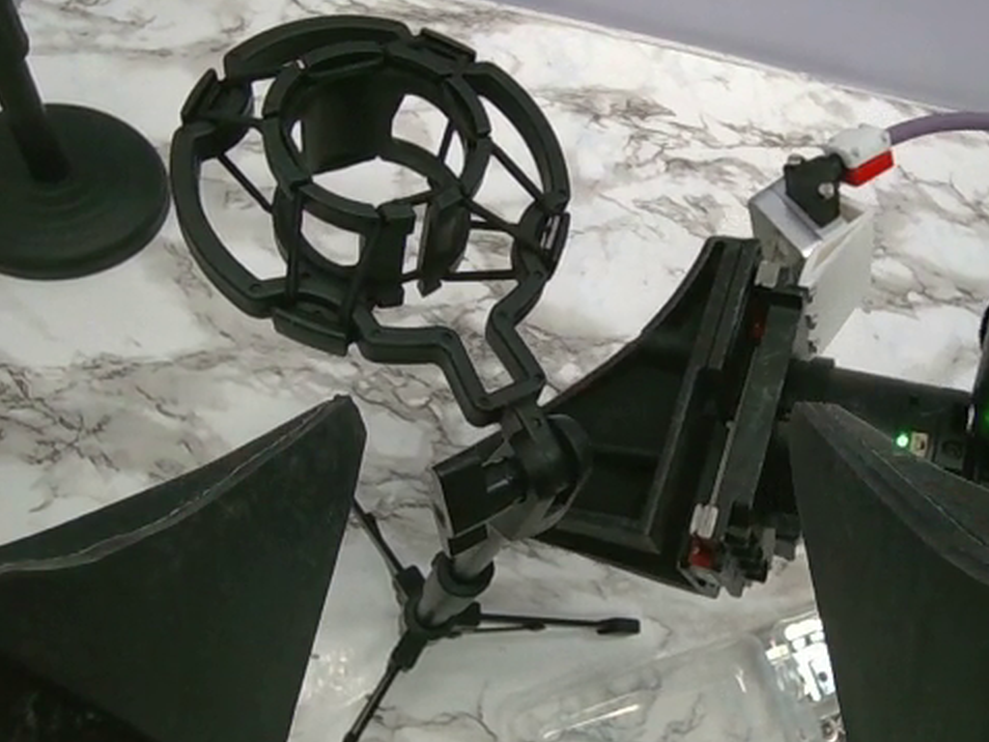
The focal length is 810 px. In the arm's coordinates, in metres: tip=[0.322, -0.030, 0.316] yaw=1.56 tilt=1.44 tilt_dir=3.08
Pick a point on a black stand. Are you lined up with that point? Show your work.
Black stand: at (54, 189)
Where the gripper would land, going straight down: (406, 670)
Error right in the image ≈ -0.216 m
Error up in the image ≈ 0.225 m
Image right, in the arm's axes = (cos(yaw), sin(yaw)) = (cos(1.56), sin(1.56)) = (0.011, 1.000)
Image up, in the arm's axes = (-sin(yaw), cos(yaw)) = (-1.000, 0.011)
Move = error right × image right + error up × image up = -0.216 × (0.011, 1.000) + 0.225 × (-1.000, 0.011) = (-0.227, -0.214) m
Goal = tip + move = (0.322, -0.030) + (-0.227, -0.214) = (0.095, -0.244) m
Length of the move = √((-0.227)² + (-0.214)²) = 0.312 m
Lined up (within 0.02 m)? 0.312 ≥ 0.02, so no
